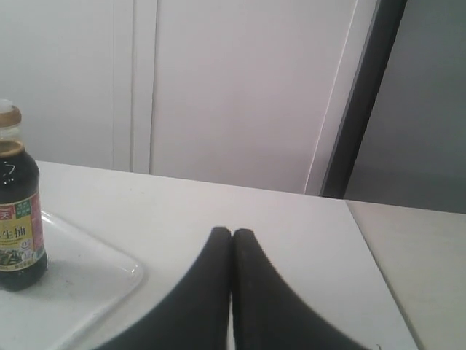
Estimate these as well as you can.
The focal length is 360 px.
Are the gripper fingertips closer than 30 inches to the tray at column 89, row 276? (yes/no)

Yes.

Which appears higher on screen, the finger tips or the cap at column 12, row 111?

The cap at column 12, row 111.

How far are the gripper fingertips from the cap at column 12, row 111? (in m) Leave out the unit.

0.361

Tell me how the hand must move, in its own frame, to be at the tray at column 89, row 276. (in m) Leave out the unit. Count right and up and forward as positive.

(-0.187, -0.245, 0.302)

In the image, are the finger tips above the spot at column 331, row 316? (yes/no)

Yes.

